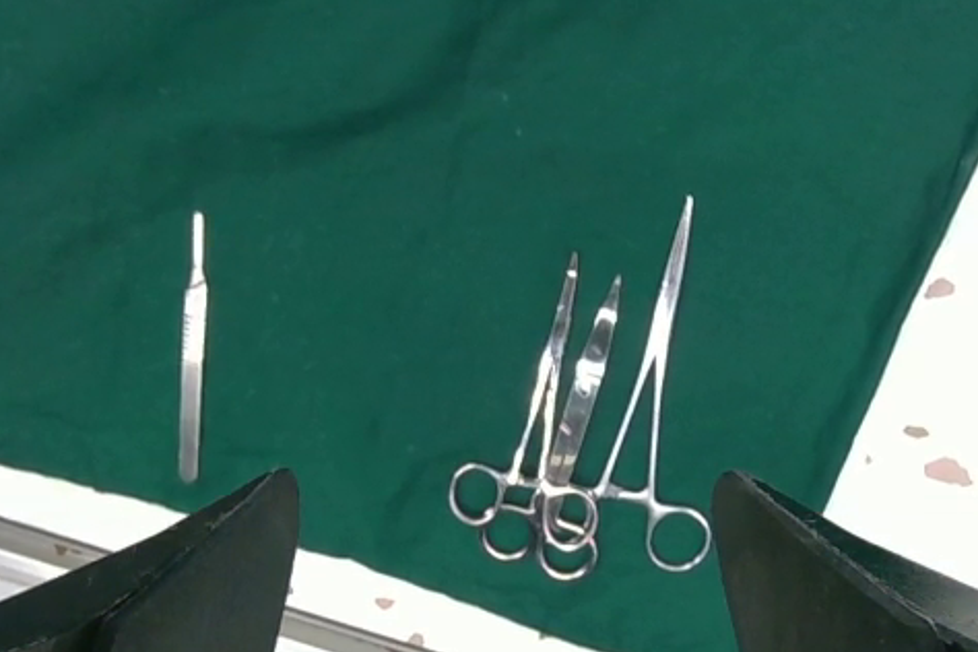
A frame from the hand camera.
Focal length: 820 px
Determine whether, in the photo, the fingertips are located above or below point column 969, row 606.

above

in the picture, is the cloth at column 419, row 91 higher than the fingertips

yes

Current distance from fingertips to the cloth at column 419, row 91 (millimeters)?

209

